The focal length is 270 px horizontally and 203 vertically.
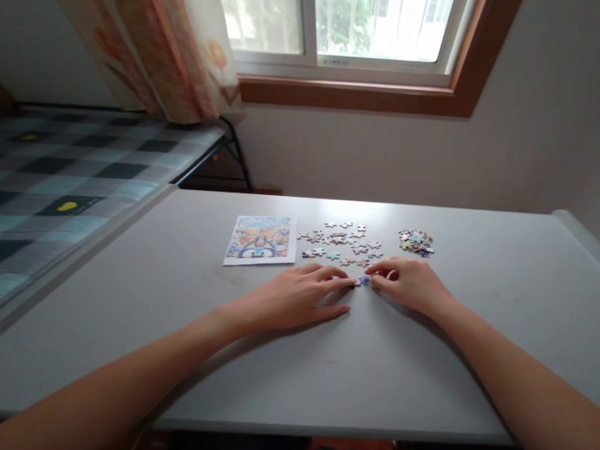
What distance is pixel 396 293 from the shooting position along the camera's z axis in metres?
0.306

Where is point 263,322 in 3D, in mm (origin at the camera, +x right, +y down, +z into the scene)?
(-38, 134, 281)

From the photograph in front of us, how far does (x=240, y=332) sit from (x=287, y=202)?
1.233ft

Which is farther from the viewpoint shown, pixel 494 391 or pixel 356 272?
pixel 356 272

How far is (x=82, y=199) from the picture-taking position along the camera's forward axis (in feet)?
2.656

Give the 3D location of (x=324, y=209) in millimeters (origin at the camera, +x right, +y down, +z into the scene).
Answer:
(50, -39, 549)

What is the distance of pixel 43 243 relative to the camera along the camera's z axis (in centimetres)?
62.7

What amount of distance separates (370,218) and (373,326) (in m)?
0.274

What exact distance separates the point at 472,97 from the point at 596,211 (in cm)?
83.4

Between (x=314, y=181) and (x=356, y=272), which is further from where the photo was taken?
(x=314, y=181)

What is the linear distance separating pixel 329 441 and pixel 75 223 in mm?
934

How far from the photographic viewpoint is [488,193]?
1.107 metres

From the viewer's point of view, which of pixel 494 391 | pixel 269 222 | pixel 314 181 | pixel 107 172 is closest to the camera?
pixel 494 391

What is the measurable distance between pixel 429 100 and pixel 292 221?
0.992 metres

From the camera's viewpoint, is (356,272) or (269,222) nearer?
(356,272)

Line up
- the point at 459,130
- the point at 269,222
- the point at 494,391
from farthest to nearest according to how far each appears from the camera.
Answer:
the point at 459,130
the point at 269,222
the point at 494,391

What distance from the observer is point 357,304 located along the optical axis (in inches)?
13.41

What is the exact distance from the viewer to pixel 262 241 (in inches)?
18.61

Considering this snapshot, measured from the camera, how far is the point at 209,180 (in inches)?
44.21

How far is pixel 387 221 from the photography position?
0.499 meters

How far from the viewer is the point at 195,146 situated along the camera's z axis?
42.03 inches

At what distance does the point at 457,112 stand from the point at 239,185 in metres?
0.969

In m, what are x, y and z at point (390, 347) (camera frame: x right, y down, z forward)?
(0.104, 0.189, 0.286)
